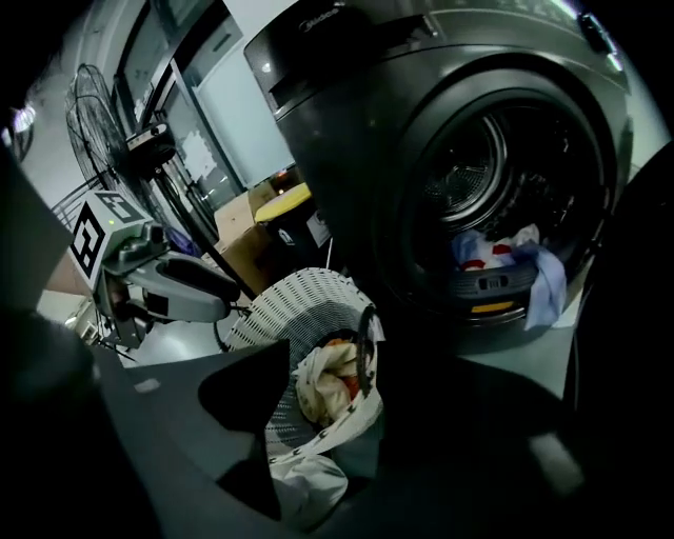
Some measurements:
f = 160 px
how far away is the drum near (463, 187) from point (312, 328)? 80.2 cm.
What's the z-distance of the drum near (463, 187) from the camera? 49.8 cm.
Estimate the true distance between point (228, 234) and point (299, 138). 122.6 cm.
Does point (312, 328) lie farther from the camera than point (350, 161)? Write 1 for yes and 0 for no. 1
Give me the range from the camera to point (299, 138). 16.6 cm.
